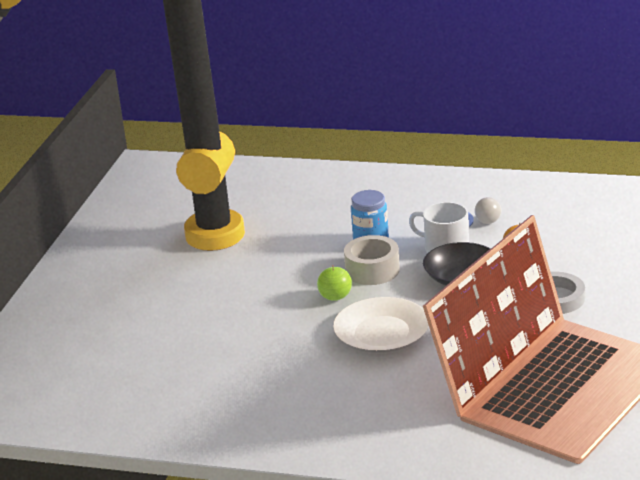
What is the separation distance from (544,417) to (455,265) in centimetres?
51.4

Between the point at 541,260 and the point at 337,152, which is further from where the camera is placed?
the point at 337,152

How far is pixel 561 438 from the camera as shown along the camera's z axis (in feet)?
8.47

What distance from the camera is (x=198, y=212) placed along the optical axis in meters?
3.19

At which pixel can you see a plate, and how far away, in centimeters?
(381, 323), 292.3 centimeters

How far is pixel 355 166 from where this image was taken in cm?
346.0

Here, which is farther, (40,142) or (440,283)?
(40,142)

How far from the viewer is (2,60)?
19.025 ft

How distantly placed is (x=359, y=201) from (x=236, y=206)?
0.34m

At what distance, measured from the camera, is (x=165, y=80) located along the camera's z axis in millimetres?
5675

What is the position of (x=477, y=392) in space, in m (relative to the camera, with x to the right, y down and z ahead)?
(0.261, 0.253, 2.686)

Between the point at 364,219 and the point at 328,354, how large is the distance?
360 millimetres

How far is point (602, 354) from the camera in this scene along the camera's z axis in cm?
277.0

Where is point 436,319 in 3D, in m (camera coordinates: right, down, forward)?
(0.187, 0.128, 2.606)

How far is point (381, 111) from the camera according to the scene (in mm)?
5528

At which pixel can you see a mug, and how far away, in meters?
(442, 224), 3.068 meters

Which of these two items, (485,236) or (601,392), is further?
(485,236)

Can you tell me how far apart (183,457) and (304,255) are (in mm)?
643

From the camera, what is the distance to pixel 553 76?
5.30 m
